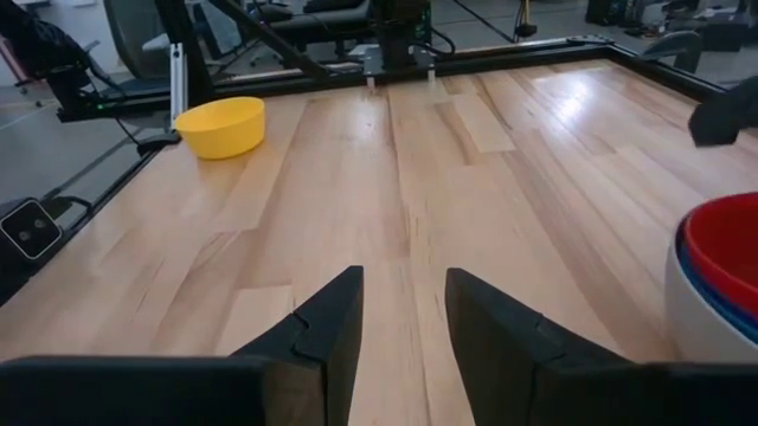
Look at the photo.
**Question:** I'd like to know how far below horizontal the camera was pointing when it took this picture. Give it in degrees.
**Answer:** around 35 degrees

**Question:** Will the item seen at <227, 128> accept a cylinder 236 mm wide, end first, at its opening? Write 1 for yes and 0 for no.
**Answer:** 0

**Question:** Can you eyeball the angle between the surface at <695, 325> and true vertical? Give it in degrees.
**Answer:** around 5 degrees

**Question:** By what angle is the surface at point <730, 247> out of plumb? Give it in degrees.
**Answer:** around 29 degrees

